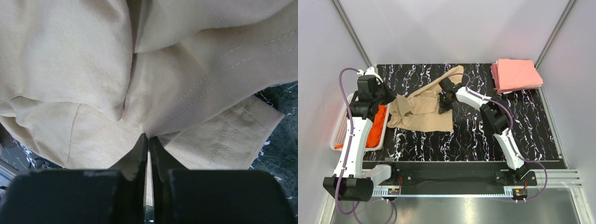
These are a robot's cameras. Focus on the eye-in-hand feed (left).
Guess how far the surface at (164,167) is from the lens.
About 82 millimetres
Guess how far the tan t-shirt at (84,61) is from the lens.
About 114 millimetres
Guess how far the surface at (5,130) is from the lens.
About 309 millimetres
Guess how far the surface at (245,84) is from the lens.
About 91 millimetres
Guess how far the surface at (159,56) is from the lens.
About 108 millimetres
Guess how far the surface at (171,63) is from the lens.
About 106 millimetres
